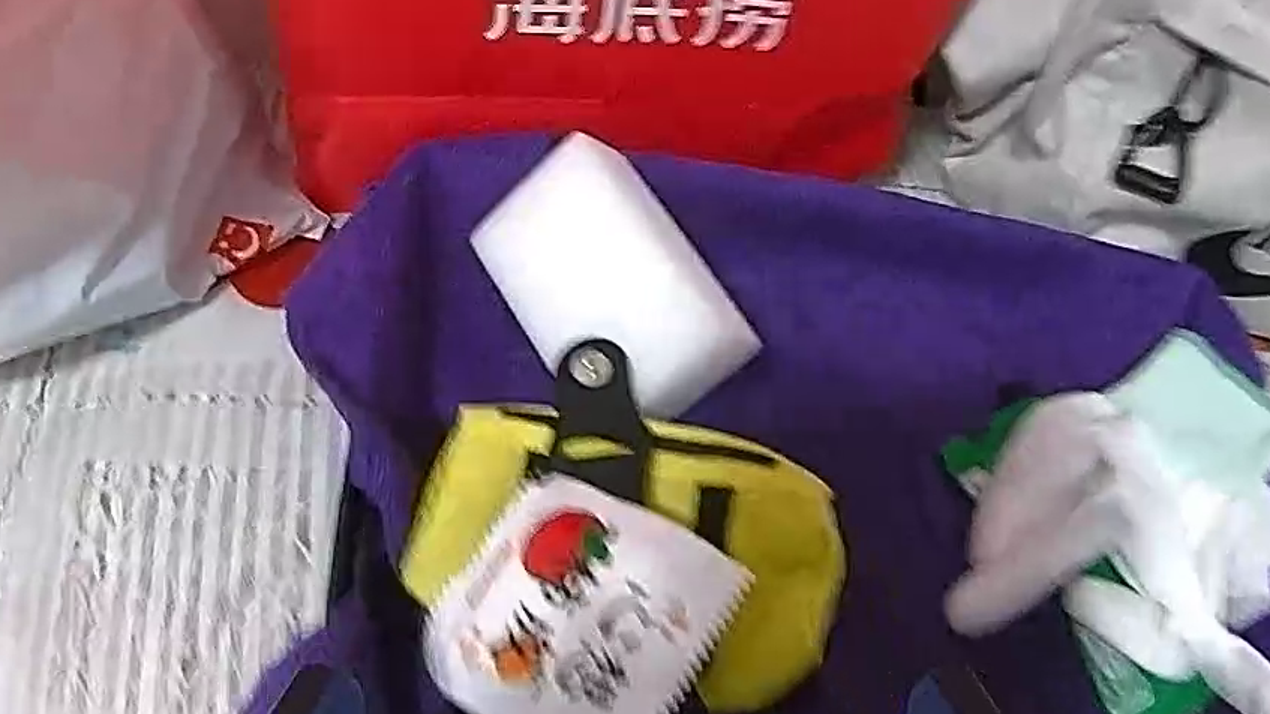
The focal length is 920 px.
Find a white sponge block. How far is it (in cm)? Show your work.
Location: (615, 270)
Opposite edges: (533, 345), (682, 232)
Size in the image = sqrt((682 - 533)**2 + (345 - 232)**2) = 187 px
Actual size ~ 5.5 cm
Distance from the camera = focal length * actual size / size in the image = 920 * 5.5 / 187 = 27.1 cm
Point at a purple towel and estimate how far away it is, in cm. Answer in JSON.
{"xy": [892, 330], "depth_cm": 32.9}
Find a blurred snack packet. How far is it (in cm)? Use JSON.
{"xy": [585, 623], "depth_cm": 21.3}
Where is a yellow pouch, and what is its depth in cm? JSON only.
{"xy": [757, 555], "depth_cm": 23.4}
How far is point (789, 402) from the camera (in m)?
0.303
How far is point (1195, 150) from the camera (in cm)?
30.0
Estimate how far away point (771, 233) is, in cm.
32.2
